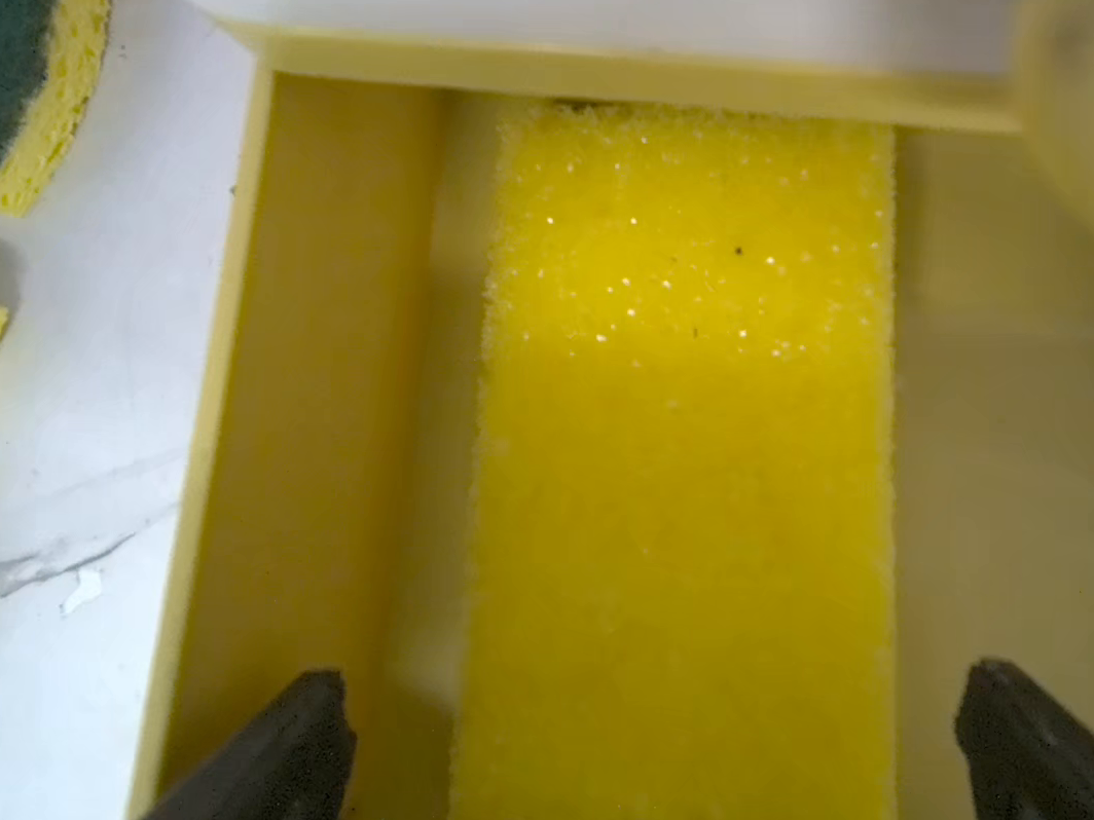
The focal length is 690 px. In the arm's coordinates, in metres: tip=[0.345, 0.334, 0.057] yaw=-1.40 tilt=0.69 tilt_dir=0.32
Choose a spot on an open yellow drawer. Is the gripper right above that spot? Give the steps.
Open yellow drawer: at (303, 348)
Where the gripper would land: (662, 678)
Offset right in the picture ≈ -0.052 m
Offset up in the picture ≈ 0.046 m
Picture right, in the arm's axes = (cos(yaw), sin(yaw)) = (cos(-1.40), sin(-1.40)) = (0.170, -0.985)
Picture up, in the arm's axes = (-sin(yaw), cos(yaw)) = (0.985, 0.170)
Move = offset right × picture right + offset up × picture up = -0.052 × (0.170, -0.985) + 0.046 × (0.985, 0.170) = (0.036, 0.059) m
Target = tip + move = (0.345, 0.334) + (0.036, 0.059) = (0.381, 0.393) m
Distance to move = √(0.036² + 0.059²) = 0.069 m
Lined up (within 0.02 m)? 0.069 ≥ 0.02, so no
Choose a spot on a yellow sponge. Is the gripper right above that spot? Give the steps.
Yellow sponge: at (689, 477)
Where the gripper would land: (662, 678)
Offset right in the picture ≈ 0.004 m
Offset up in the picture ≈ 0.029 m
Picture right, in the arm's axes = (cos(yaw), sin(yaw)) = (cos(-1.40), sin(-1.40)) = (0.170, -0.985)
Picture up, in the arm's axes = (-sin(yaw), cos(yaw)) = (0.985, 0.170)
Move = offset right × picture right + offset up × picture up = 0.004 × (0.170, -0.985) + 0.029 × (0.985, 0.170) = (0.029, 0.001) m
Target = tip + move = (0.345, 0.334) + (0.029, 0.001) = (0.374, 0.335) m
Distance to move = √(0.029² + 0.001²) = 0.029 m
Lined up (within 0.02 m)? 0.029 ≥ 0.02, so no
